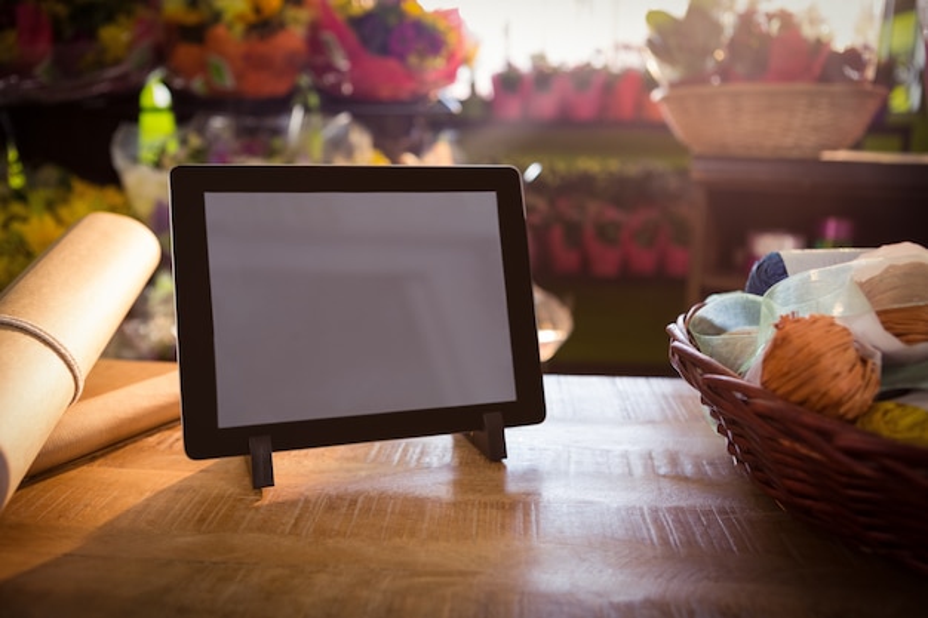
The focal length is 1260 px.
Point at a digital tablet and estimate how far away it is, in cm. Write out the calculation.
Position in the image: (349, 304)
Endpoints: (177, 304), (532, 301)
Apparent span = sqrt((532 - 177)**2 + (304 - 301)**2) = 355 px
Physical span ~ 25.1 cm
Distance from the camera = focal length * physical span / apparent span = 1260 * 25.1 / 355 = 89.1 cm
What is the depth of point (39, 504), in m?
0.840
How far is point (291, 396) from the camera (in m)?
0.869
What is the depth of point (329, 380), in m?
0.877
